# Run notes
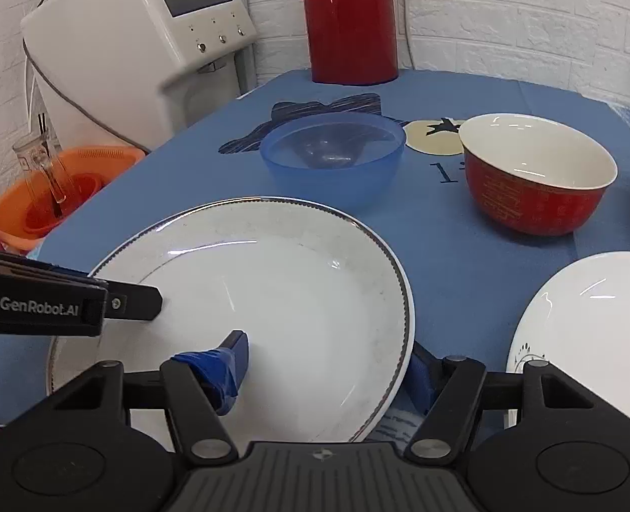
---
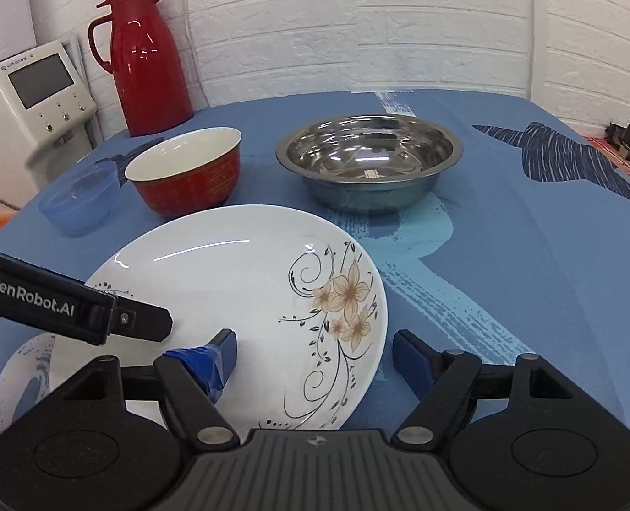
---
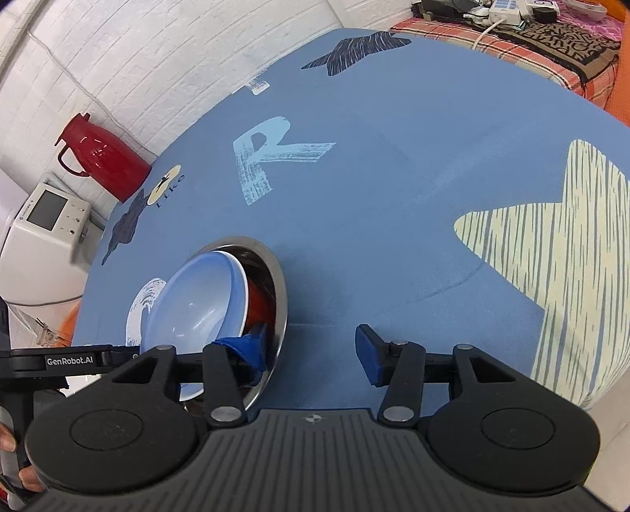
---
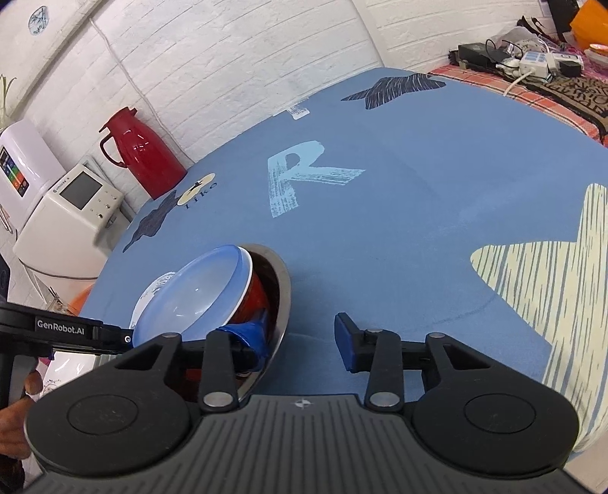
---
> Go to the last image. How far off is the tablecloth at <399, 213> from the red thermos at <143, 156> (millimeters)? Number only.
751
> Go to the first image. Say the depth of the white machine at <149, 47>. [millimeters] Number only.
454
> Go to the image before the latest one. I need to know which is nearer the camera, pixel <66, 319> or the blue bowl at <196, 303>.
blue bowl at <196, 303>
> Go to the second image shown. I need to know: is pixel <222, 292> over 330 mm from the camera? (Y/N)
N
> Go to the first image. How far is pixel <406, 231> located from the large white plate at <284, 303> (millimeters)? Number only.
103
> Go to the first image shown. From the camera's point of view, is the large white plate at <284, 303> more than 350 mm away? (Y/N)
N
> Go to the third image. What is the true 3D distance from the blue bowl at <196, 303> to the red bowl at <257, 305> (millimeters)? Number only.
63
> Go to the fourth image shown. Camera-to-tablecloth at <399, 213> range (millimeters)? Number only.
228
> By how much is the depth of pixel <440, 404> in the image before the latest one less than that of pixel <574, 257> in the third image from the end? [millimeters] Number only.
72
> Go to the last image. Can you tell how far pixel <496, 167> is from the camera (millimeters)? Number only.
205
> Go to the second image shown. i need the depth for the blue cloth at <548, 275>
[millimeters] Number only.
185
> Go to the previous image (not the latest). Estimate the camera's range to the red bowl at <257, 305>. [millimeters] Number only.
148
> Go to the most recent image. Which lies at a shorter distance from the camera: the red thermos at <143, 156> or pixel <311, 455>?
pixel <311, 455>
